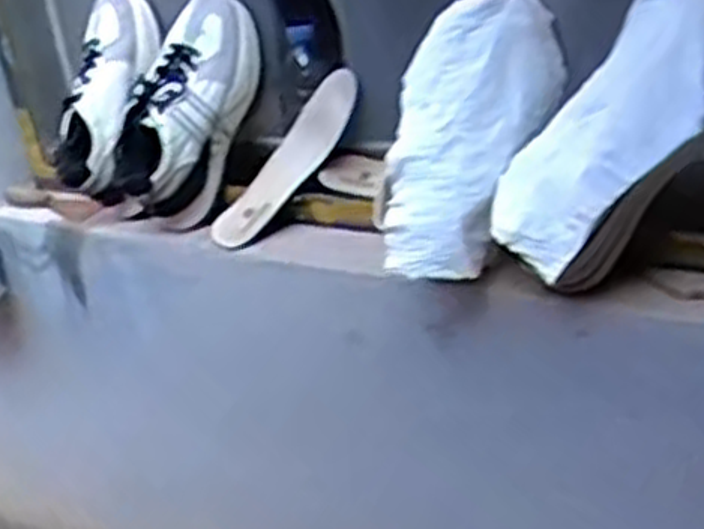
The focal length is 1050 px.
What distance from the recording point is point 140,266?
4.218ft

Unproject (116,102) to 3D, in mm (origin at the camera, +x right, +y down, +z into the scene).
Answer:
(-276, -189, 1255)

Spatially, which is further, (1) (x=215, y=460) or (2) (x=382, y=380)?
(1) (x=215, y=460)

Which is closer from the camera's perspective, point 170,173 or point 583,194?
point 583,194

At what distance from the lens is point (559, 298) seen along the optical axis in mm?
903

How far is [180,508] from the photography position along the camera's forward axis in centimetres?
143.8

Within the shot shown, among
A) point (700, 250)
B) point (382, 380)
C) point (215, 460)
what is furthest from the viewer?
point (215, 460)

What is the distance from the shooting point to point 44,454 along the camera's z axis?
164.1 centimetres

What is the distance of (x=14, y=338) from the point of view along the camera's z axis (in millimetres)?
1551

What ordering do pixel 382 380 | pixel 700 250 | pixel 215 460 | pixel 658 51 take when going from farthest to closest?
pixel 215 460 → pixel 382 380 → pixel 700 250 → pixel 658 51

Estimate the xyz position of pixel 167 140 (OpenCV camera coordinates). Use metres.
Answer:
(-0.205, -0.137, 1.184)

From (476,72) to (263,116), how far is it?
0.379 meters

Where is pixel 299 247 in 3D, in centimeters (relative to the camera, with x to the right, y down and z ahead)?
(-5.6, -1.8, 113.2)

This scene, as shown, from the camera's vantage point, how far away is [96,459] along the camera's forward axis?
5.061 ft

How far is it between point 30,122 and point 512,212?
85.6 cm

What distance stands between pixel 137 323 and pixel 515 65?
0.629 meters

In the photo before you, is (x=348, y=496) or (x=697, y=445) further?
(x=348, y=496)

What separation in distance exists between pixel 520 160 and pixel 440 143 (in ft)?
0.233

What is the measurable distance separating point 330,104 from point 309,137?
1.92 inches

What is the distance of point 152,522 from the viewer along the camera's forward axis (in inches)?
59.47

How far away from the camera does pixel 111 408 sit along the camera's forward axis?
144.9 cm

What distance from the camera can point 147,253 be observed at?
1262 millimetres

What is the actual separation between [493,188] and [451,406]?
0.232 m
